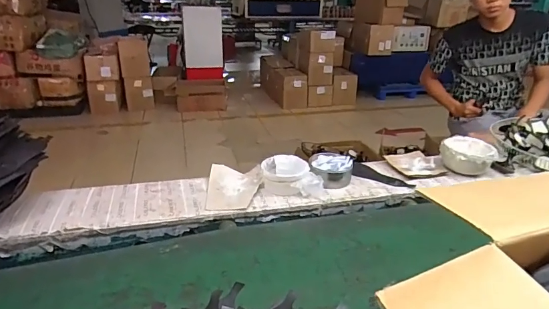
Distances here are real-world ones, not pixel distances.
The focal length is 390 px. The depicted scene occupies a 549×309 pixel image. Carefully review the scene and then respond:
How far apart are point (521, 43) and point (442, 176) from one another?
0.907 m

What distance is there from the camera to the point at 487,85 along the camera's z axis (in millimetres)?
1725

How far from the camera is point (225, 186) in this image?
1.016 m

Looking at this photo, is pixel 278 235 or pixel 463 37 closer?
pixel 278 235

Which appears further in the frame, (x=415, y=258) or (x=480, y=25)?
(x=480, y=25)

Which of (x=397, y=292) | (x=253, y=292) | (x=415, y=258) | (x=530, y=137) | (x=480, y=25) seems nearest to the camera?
(x=397, y=292)

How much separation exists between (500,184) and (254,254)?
476 millimetres

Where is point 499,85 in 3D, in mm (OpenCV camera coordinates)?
(984, -302, 1711)

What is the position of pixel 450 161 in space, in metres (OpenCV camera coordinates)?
(0.500, 0.020, 1.113)

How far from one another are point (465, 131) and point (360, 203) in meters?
0.942

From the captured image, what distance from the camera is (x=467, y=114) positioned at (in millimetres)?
1718

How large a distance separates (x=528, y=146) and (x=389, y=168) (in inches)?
18.17

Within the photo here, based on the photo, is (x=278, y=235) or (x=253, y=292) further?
(x=278, y=235)

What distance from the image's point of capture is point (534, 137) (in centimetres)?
122.8

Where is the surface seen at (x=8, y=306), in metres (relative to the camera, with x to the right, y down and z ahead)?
(-0.483, 0.276, 0.712)

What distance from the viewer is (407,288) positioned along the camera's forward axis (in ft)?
1.415

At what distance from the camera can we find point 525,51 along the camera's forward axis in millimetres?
1621

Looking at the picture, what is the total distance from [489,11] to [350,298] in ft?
4.459

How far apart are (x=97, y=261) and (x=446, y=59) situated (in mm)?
1625

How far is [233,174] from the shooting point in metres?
1.095

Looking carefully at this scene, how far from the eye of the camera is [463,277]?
420 millimetres

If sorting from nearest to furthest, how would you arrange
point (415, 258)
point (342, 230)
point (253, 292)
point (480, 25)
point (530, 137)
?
point (253, 292) → point (415, 258) → point (342, 230) → point (530, 137) → point (480, 25)

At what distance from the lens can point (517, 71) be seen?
166.5 centimetres
